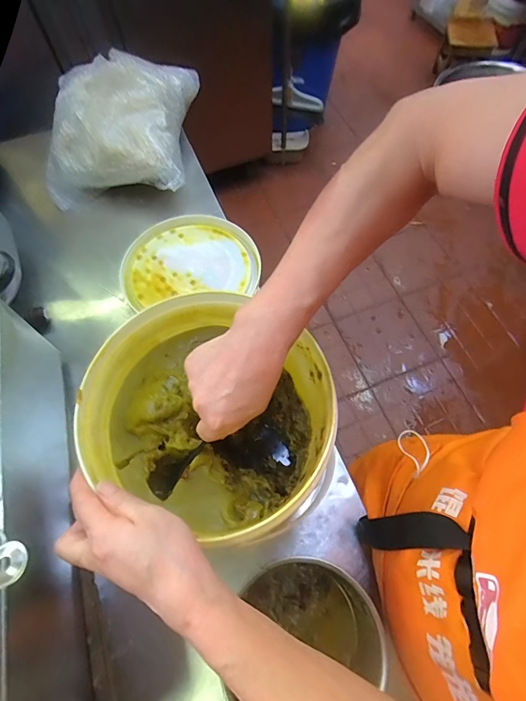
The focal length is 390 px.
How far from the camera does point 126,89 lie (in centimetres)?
72.0

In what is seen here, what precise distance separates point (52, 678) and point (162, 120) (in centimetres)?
85.8

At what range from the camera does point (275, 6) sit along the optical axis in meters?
1.44

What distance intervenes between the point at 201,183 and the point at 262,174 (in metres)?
1.22

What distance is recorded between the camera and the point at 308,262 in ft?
0.99

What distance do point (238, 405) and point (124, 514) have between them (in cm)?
12.0

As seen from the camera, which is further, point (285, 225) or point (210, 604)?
point (285, 225)

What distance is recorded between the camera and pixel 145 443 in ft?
1.35

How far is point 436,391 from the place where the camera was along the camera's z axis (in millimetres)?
1476

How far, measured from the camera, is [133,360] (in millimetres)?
440

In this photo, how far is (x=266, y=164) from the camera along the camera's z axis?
2.03m

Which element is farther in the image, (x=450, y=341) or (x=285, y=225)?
(x=285, y=225)

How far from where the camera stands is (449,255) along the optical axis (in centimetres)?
176.3

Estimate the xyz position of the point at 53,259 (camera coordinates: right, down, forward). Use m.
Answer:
(-0.398, -0.173, 0.735)

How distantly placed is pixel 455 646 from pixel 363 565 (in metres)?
0.19

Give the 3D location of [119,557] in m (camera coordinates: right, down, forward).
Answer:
(-0.102, 0.148, 0.276)

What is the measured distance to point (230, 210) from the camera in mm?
1882

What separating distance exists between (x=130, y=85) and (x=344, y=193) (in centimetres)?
65.7

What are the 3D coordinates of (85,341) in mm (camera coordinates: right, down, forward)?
(-305, -15, 666)

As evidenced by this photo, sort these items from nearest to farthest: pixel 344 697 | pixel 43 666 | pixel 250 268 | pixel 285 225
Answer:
pixel 344 697, pixel 43 666, pixel 250 268, pixel 285 225

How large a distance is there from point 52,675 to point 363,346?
1350 mm

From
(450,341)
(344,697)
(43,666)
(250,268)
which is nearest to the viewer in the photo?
(344,697)

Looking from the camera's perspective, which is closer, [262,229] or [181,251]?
[181,251]
